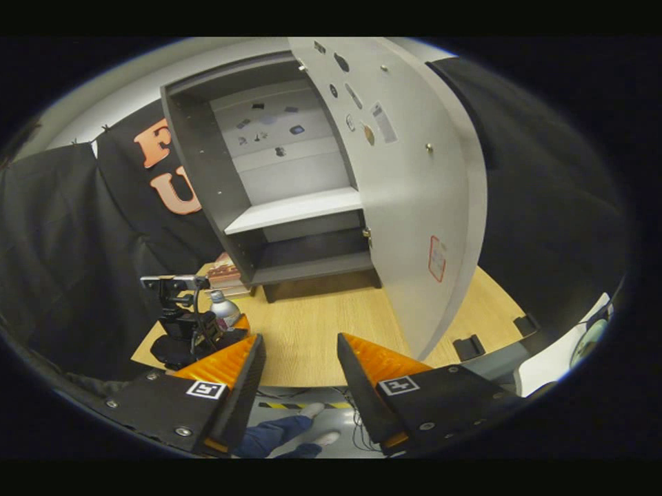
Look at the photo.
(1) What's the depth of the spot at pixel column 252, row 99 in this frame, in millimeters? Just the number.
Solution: 715
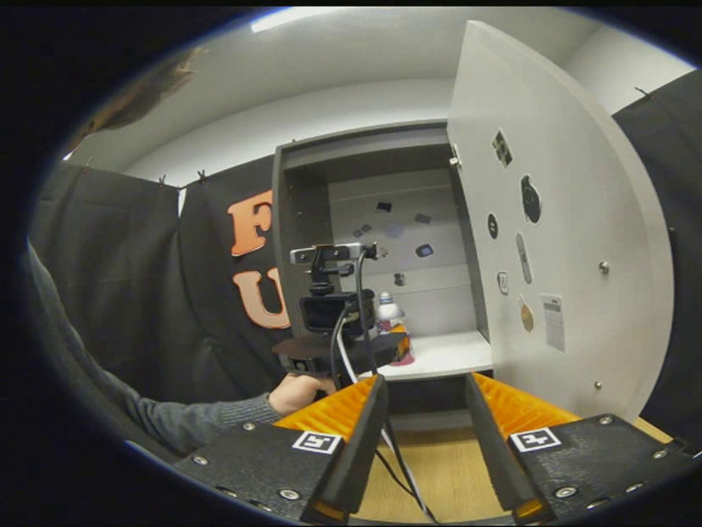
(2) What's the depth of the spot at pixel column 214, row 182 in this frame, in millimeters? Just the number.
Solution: 1387
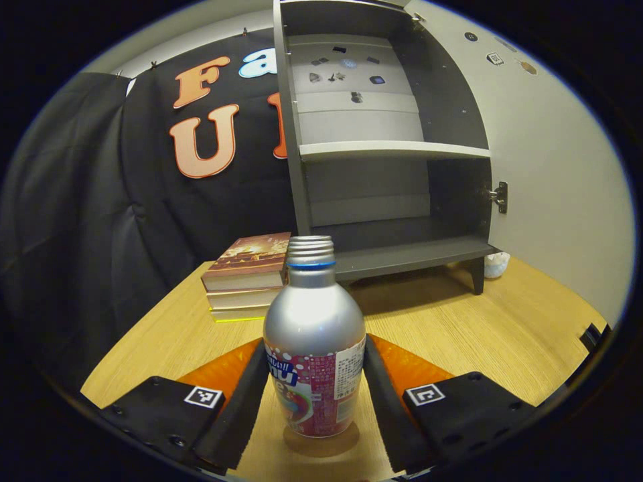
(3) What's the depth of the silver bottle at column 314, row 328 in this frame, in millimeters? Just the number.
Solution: 96
